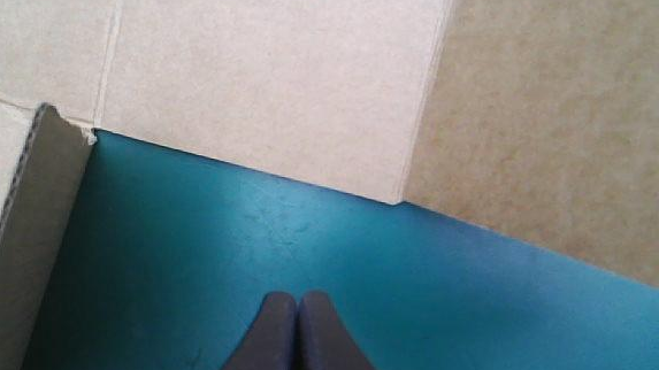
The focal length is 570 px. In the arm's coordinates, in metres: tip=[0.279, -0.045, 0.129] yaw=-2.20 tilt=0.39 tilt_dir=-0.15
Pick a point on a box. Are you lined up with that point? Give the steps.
Box: pixel (544, 83)
Going straight down, the gripper lands at: (325, 285)
Offset right in the picture ≈ 0.052 m
Offset up in the picture ≈ 0.055 m
Picture right, in the arm's axes = (cos(yaw), sin(yaw)) = (cos(-2.20), sin(-2.20)) = (-0.589, -0.808)
Picture up, in the arm's axes = (-sin(yaw), cos(yaw)) = (0.808, -0.589)
Move = offset right × picture right + offset up × picture up = 0.052 × (-0.589, -0.808) + 0.055 × (0.808, -0.589) = (0.014, -0.074) m
Target = tip + move = (0.279, -0.045) + (0.014, -0.074) = (0.293, -0.119) m
Length of the move = √(0.014² + (-0.074)²) = 0.075 m
Lined up (within 0.02 m)? 0.075 ≥ 0.02, so no
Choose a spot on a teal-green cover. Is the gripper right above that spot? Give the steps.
Teal-green cover: pixel (211, 233)
Going straight down, the gripper lands at: (325, 285)
Offset right in the picture ≈ -0.038 m
Offset up in the picture ≈ 0.015 m
Picture right, in the arm's axes = (cos(yaw), sin(yaw)) = (cos(-2.20), sin(-2.20)) = (-0.589, -0.808)
Picture up, in the arm's axes = (-sin(yaw), cos(yaw)) = (0.808, -0.589)
Move = offset right × picture right + offset up × picture up = -0.038 × (-0.589, -0.808) + 0.015 × (0.808, -0.589) = (0.035, 0.022) m
Target = tip + move = (0.279, -0.045) + (0.035, 0.022) = (0.314, -0.023) m
Length of the move = √(0.035² + 0.022²) = 0.041 m
Lined up (within 0.02 m)? 0.041 ≥ 0.02, so no
